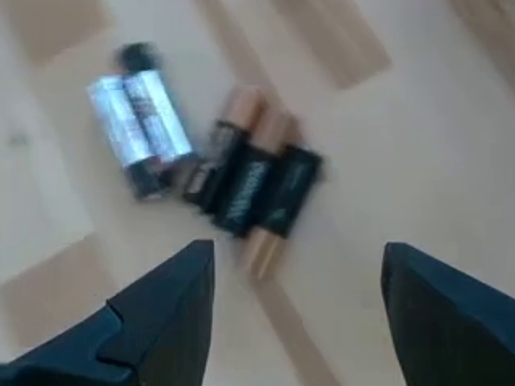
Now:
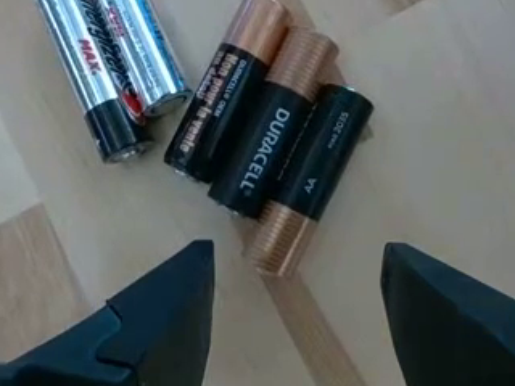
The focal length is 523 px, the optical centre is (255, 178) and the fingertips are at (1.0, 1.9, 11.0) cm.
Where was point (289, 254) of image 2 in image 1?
[266, 262]
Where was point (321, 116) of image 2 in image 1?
[286, 167]
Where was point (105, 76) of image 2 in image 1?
[137, 143]
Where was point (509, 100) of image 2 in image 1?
[421, 152]
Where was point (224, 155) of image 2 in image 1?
[221, 195]
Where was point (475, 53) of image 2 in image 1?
[396, 120]
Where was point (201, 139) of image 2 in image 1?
[205, 185]
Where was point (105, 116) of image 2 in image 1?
[137, 171]
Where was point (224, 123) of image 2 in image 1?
[221, 173]
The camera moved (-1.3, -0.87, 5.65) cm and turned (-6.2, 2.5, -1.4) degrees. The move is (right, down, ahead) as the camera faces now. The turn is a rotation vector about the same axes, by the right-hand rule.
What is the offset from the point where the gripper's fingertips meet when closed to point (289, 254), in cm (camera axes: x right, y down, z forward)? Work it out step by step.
In image 1: (266, 262)
Lens distortion: small
Corrected for the turn = (266, 262) rotated by (6.2, -2.5, 1.4) degrees = (242, 205)
Disparity in y = 205 - 254 = -49 px
Pixels from centre = 205 - 178 = 27 px
Depth = (focal length * move down - pixels from centre * move ahead) / disparity = (523 * (-0.87) - 27 * 5.65) / (-49) = (-455.01 - 152.55) / (-49) = -607.56 / (-49) = 12.4 cm
Right of the camera = (x - centre x) * depth / focal length = (289 - 255) * 12.4 / 523 = 0.8 cm
Down from the camera = (y - centre y) * depth / focal length = (254 - 178) * 12.4 / 523 = 1.8 cm
Offset = (right, down, depth) - fingertips = (0.8, 1.8, 12.4) - (1.0, 1.9, 11.0) = (-0.2, -0.1, 1.4) cm
Would closing now pinch that exact spot? maybe
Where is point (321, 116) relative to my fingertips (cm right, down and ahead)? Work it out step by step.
In image 1: (286, 167)
Lens distortion: small
Corrected for the turn = (286, 167) rotated by (6.2, -2.5, 1.4) degrees = (264, 111)
Disparity in x = 264 - 321 = -57 px
Pixels from centre = 264 - 255 = 9 px
Depth = (focal length * move right - pixels from centre * move ahead) / disparity = (523 * (-1.3) - 9 * 5.65) / (-57) = (-679.9 - 50.85) / (-57) = -730.75 / (-57) = 12.8 cm
Right of the camera = (x - centre x) * depth / focal length = (321 - 255) * 12.8 / 523 = 1.6 cm
Down from the camera = (y - centre y) * depth / focal length = (116 - 178) * 12.8 / 523 = -1.5 cm
Offset = (right, down, depth) - fingertips = (1.6, -1.5, 12.8) - (1.0, 1.9, 11.0) = (0.6, -3.4, 1.8) cm
Would closing now pinch that exact spot? no
